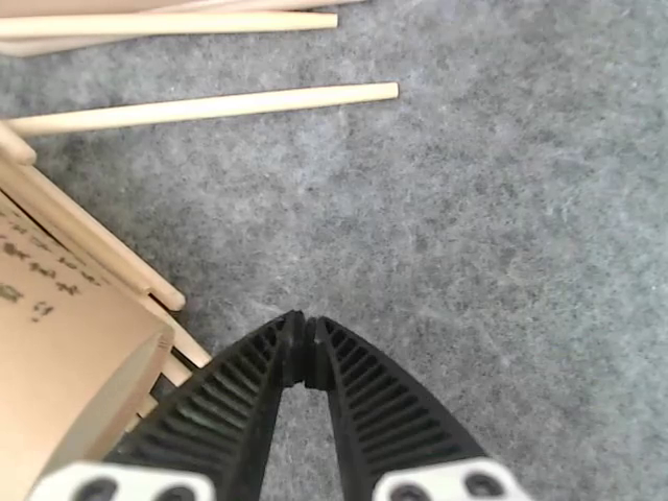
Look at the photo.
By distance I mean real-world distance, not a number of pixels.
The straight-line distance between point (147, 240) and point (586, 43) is fifteen centimetres.
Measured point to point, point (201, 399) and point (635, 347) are twelve centimetres apart.
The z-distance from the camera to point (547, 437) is thirteen centimetres.
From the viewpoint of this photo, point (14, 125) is fourteen centimetres away.
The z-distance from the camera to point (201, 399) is nine centimetres.
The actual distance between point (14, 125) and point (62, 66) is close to three centimetres.
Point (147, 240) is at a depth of fifteen centimetres.
